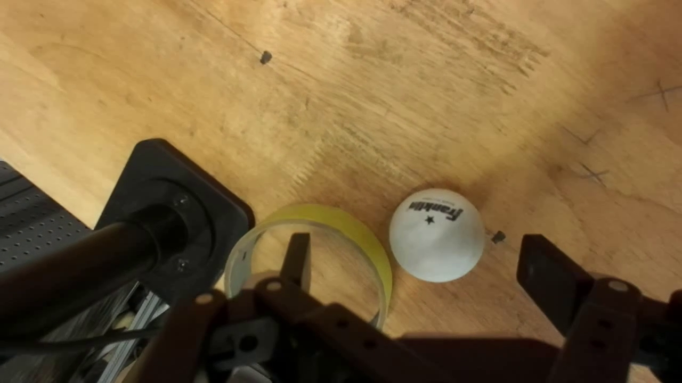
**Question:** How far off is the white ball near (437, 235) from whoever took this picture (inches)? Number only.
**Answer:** 6.0

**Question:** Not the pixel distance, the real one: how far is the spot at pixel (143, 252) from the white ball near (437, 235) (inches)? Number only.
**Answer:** 5.2

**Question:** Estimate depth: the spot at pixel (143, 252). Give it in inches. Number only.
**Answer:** 7.1

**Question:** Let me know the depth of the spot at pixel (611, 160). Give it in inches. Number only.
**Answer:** 6.5

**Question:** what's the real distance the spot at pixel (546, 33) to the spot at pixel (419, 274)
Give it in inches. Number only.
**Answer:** 4.4

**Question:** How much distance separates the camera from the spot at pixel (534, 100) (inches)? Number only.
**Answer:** 6.5

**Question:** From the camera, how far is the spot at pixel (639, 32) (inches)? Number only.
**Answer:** 5.9

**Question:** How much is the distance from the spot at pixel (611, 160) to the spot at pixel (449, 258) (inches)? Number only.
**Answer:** 3.2

